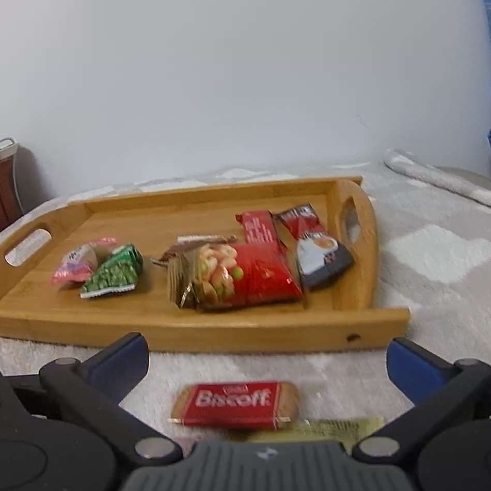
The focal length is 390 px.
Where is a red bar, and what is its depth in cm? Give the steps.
Location: (257, 227)
Edge pixels: (244, 234), (274, 224)
Apparent size = √((274 - 244)² + (234 - 224)²) = 32 px
Real size ≈ 2.8 cm
Depth = focal length × real size / apparent size = 390 × 2.8 / 32 = 34.1 cm
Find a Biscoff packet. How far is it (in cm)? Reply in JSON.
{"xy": [234, 400], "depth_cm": 18.4}
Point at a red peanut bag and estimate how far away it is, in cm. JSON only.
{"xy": [242, 273], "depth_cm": 23.9}
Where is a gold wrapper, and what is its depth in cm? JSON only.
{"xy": [335, 426], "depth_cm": 16.9}
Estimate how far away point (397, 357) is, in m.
0.12
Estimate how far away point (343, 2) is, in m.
0.55
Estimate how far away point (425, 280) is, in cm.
27.5
